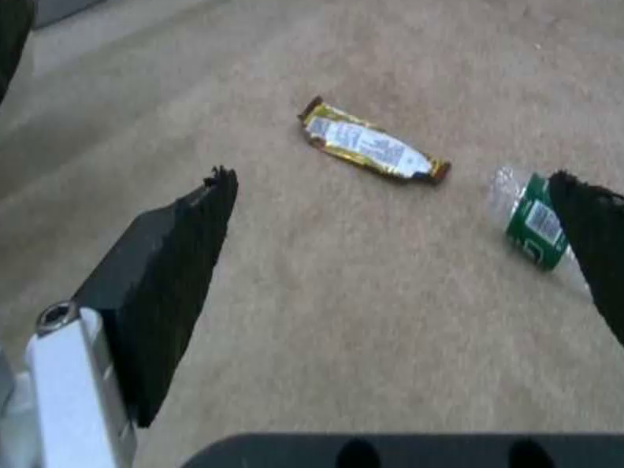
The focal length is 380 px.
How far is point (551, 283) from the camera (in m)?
0.395
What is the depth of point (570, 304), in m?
0.382
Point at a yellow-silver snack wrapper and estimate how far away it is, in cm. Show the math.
Location: (371, 149)
Opposite edges: (301, 114), (438, 183)
Span in pixels = √((438 - 301)² + (183 - 114)²) = 153 px
Actual span ≈ 20.5 cm
Depth = focal length · actual span / span in pixels = 380 · 20.5 / 153 = 50.9 cm
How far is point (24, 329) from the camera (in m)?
0.350
